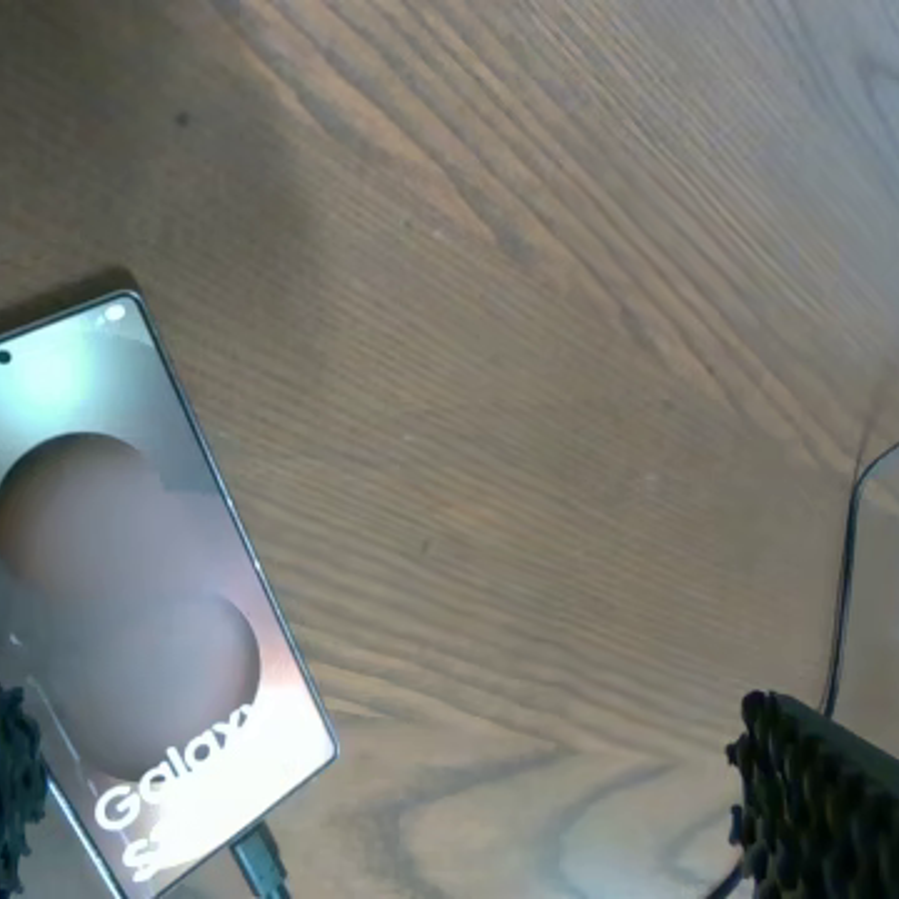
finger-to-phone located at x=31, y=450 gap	148 millimeters
